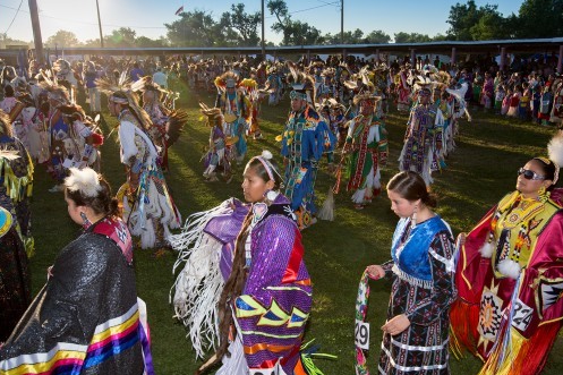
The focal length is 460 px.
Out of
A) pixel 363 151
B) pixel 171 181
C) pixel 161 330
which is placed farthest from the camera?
pixel 171 181

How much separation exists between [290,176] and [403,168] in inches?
119

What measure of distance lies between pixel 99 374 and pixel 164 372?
174cm

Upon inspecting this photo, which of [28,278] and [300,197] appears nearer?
[28,278]

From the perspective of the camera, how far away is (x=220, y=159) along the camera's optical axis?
942cm

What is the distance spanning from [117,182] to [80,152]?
165cm

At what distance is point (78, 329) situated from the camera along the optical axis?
86.2 inches

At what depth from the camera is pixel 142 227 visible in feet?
19.4

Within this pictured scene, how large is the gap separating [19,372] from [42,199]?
7.25 m

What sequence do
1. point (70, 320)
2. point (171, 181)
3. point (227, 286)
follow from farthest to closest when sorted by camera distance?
point (171, 181) → point (227, 286) → point (70, 320)

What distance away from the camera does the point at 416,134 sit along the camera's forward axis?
8.28 metres

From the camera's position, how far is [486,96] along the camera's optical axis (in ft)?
67.1

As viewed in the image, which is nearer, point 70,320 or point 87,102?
point 70,320

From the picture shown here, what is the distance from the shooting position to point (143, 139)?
218 inches

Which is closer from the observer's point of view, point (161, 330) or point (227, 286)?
point (227, 286)

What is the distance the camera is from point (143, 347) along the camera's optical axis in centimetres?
262

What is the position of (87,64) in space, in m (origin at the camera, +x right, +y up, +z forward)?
(-8.58, 5.47, 20.44)

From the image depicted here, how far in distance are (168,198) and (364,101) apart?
3.74m

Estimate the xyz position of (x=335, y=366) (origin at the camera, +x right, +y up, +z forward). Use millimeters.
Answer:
(487, -1603, 4037)

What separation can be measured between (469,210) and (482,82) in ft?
53.0

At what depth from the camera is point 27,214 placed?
18.3 ft

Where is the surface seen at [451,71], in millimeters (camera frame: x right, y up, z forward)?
(8088, 5493, 21692)

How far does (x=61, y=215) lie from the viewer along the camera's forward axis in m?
7.69
